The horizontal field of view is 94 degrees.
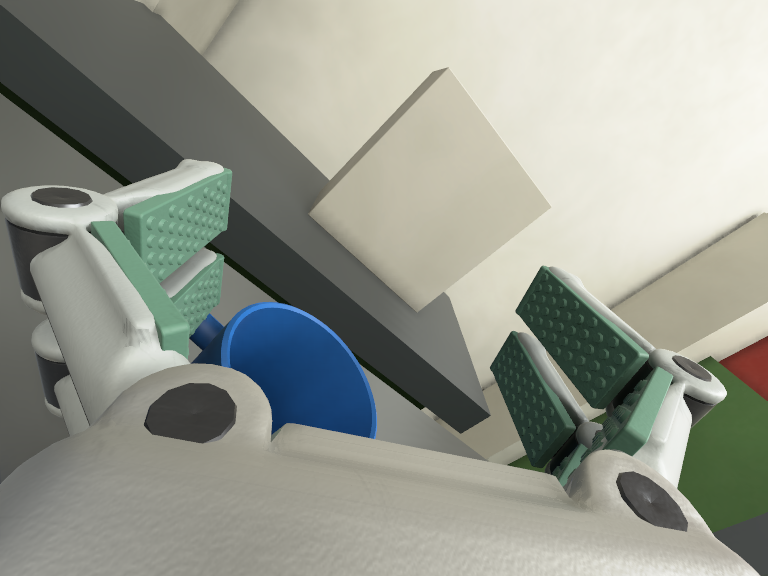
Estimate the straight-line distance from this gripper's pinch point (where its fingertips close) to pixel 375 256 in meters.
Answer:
0.604

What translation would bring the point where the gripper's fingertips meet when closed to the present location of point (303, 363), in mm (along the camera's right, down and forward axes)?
(-37, 37, 39)

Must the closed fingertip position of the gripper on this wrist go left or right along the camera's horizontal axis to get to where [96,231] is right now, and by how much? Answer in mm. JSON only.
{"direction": "left", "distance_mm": 48}

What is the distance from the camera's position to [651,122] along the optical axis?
120.6 cm

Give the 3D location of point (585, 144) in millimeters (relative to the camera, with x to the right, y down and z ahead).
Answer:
(702, -500, 1237)

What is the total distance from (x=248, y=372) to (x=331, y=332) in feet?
0.151

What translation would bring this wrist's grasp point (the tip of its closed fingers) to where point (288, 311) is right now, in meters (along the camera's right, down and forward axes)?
(-0.039, 0.011, 0.020)

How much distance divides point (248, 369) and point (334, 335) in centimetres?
4.5

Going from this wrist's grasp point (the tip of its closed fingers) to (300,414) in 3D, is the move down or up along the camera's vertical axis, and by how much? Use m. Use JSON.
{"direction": "down", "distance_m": 0.062}

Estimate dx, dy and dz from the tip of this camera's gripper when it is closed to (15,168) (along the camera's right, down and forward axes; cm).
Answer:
(-24.3, -7.8, 10.5)

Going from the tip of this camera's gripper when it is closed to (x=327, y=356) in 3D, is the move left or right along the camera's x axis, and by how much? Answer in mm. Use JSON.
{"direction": "left", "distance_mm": 25}

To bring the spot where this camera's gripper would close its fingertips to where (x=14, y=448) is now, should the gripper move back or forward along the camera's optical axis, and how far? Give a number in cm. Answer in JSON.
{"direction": "forward", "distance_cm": 2.2}

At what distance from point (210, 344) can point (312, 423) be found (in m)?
0.069

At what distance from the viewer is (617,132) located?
1.219 meters

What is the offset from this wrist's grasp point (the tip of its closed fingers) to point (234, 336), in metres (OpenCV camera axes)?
(-0.058, 0.021, 0.012)

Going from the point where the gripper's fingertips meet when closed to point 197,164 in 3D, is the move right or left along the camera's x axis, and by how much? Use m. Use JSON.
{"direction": "left", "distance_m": 0.052}

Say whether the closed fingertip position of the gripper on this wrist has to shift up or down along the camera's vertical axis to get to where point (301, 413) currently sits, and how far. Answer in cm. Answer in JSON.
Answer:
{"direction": "down", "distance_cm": 6.2}

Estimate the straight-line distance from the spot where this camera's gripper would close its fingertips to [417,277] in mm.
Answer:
631

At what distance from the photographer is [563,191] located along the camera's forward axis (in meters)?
1.316

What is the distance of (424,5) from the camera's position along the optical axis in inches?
40.87
